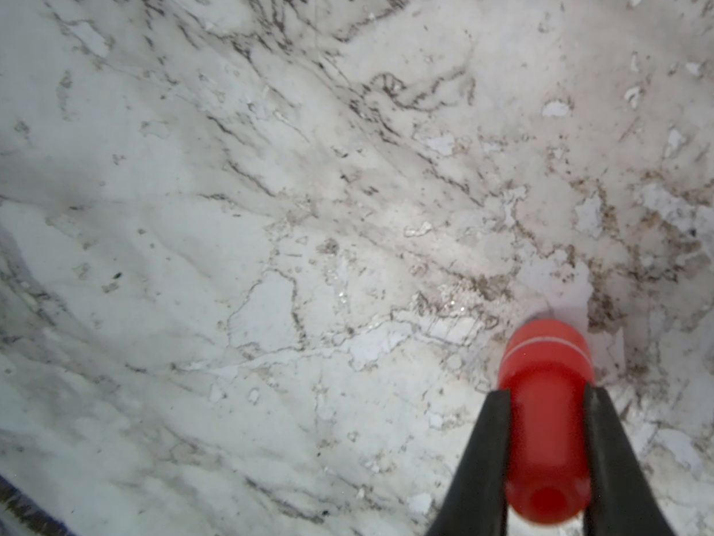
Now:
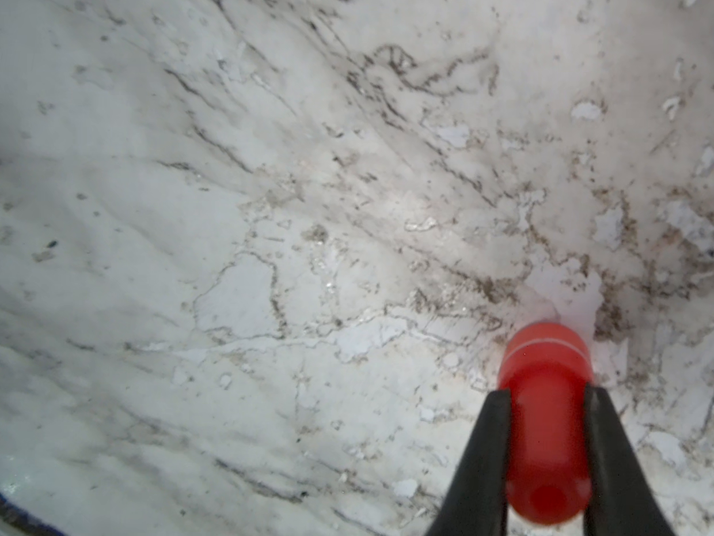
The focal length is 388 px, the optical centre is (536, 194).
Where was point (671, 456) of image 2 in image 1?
[685, 457]
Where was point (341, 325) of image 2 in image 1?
[353, 333]
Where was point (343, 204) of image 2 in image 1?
[350, 217]
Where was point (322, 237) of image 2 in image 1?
[333, 249]
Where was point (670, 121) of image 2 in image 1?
[633, 109]
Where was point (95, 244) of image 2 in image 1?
[150, 273]
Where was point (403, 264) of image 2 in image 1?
[405, 269]
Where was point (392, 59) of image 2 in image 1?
[386, 84]
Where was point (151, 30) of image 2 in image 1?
[197, 86]
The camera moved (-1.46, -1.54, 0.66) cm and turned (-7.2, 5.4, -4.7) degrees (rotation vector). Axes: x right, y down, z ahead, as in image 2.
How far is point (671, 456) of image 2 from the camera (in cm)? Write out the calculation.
Match in image 1: (685, 457)
Lens distortion: small, but non-square pixels can throw off triangulation
Depth ≈ 12.0 cm
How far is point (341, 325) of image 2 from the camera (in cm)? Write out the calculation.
Match in image 1: (353, 333)
Lens distortion: small, but non-square pixels can throw off triangulation
Depth ≈ 11.3 cm
